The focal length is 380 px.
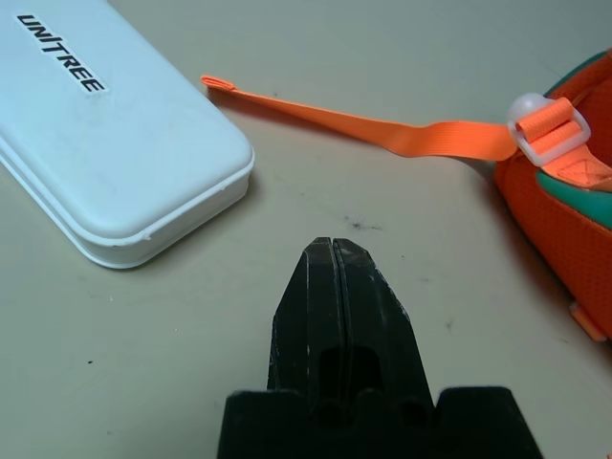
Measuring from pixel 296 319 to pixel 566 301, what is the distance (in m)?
0.207

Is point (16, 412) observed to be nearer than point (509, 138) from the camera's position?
Yes

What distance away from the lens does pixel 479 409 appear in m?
0.063

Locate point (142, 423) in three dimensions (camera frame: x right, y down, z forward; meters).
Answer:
(-0.052, 0.064, 0.123)

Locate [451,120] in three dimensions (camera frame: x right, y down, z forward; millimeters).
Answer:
(110, -79, 273)

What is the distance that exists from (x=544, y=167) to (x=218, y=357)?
18.9 cm

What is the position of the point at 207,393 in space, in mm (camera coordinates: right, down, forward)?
(-33, 58, 133)

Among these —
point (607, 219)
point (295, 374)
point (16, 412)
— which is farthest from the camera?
point (607, 219)

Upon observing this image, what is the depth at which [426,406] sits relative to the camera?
0.214 feet

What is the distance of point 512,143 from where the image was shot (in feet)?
0.756

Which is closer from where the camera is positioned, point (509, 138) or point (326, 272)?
point (326, 272)

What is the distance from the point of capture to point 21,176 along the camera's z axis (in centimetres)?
15.4

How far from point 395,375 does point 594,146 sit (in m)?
0.203

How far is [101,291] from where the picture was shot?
14.0 cm

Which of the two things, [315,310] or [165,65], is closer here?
[315,310]

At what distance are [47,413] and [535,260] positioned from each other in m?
0.253

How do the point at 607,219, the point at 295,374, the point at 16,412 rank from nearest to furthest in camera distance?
the point at 295,374, the point at 16,412, the point at 607,219

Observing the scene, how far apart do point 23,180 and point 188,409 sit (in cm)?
11.5

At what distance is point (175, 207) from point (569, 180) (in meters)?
0.196

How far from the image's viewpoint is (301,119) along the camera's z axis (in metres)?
0.229

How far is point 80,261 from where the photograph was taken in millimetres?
144

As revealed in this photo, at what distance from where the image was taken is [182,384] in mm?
132

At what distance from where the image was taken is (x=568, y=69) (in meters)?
0.386
